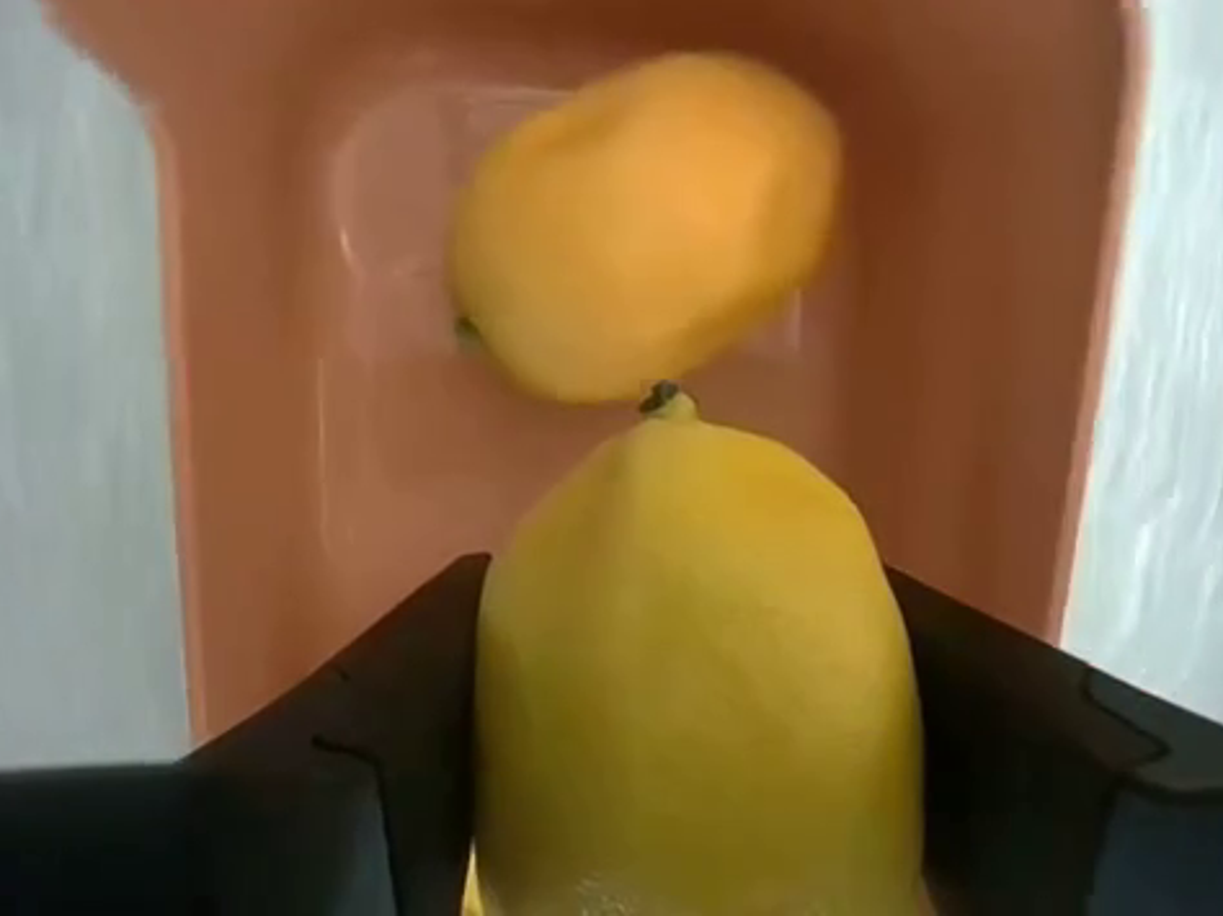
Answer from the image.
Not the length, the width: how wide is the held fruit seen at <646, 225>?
I'd say 5.1 centimetres.
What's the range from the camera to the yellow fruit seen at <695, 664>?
It's about 7.3 centimetres away.
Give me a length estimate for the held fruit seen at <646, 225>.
I'd say 7.3 centimetres.
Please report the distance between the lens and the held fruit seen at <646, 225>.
The held fruit seen at <646, 225> sits about 13.5 centimetres away.
